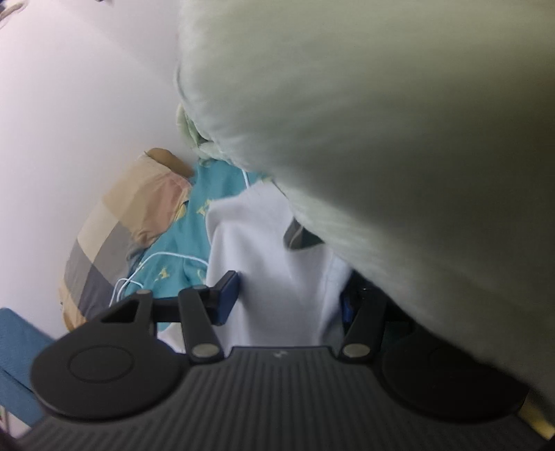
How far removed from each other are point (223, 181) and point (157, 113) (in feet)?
2.632

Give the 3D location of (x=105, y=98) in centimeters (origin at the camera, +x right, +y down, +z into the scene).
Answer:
(-77.8, -51.8, 85.2)

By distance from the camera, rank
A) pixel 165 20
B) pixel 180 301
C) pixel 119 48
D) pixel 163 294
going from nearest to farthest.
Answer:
1. pixel 180 301
2. pixel 163 294
3. pixel 165 20
4. pixel 119 48

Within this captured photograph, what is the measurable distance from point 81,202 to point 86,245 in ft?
0.820

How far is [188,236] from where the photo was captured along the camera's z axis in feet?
1.482

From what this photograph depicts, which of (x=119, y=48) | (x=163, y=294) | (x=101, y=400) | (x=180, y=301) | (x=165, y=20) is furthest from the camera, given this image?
(x=119, y=48)

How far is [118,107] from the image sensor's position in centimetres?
88.8

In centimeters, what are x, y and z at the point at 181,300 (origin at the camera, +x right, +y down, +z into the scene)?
(-3.5, 3.0, 8.1)

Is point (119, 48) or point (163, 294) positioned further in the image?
point (119, 48)

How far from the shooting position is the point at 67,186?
78.8 centimetres

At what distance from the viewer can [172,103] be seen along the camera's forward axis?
102.2cm

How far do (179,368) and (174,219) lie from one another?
2.139ft

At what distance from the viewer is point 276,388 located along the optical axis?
0.145 ft

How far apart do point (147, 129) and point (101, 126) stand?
21.8 cm

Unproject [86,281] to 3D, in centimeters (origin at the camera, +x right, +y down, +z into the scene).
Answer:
(-64.7, 21.7, 65.0)

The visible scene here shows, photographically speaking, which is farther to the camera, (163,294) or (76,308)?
(76,308)

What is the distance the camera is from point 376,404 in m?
0.038

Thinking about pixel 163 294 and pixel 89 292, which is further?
pixel 89 292

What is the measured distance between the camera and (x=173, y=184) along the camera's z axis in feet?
2.418

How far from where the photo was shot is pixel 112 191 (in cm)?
78.5

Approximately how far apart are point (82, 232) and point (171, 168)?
16.79 inches

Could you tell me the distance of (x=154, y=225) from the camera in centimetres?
67.8

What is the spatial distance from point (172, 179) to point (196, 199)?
26.4cm
